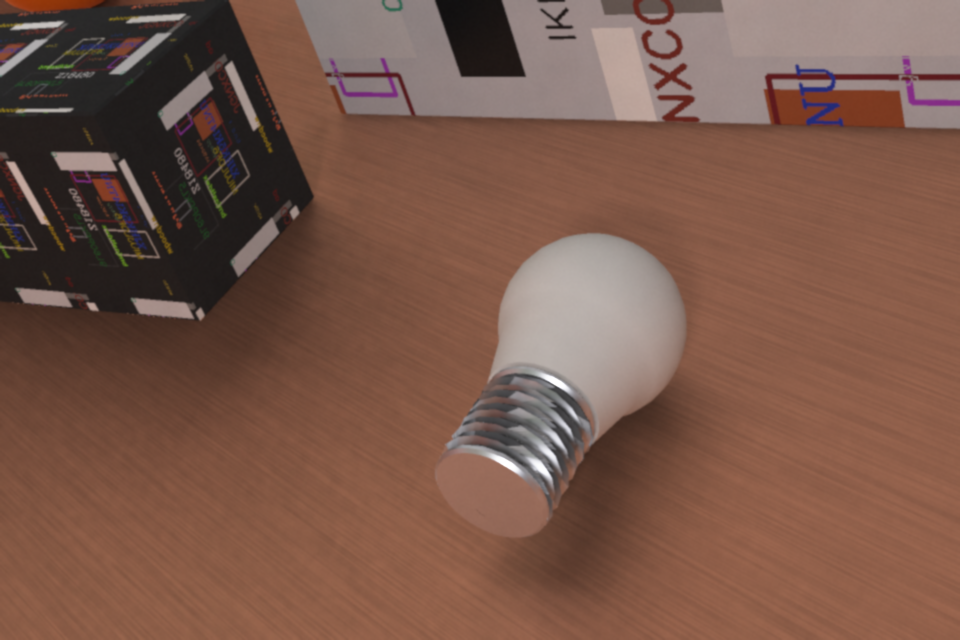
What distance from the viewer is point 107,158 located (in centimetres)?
38.4

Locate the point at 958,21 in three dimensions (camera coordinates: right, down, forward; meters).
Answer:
(0.119, -0.074, 0.356)

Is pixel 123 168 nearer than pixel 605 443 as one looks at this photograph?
No

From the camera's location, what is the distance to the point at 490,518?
0.953ft

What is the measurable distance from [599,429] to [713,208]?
0.105 metres

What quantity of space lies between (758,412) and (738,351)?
2.3 centimetres

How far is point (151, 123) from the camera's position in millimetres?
392

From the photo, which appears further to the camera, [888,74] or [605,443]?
[888,74]

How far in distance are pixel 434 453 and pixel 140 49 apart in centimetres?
15.2

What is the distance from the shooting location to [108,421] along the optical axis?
0.387 metres

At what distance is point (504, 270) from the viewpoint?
0.388 metres

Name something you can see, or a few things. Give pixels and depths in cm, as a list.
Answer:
- bulb (561, 377): 29.3 cm

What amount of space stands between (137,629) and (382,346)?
0.099 m

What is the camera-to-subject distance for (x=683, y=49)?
404 mm

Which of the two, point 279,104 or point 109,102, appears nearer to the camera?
point 109,102

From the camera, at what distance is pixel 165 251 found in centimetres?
40.0

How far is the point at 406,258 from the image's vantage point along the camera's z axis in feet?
1.339

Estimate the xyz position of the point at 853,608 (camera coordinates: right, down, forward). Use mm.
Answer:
(69, 53, 263)
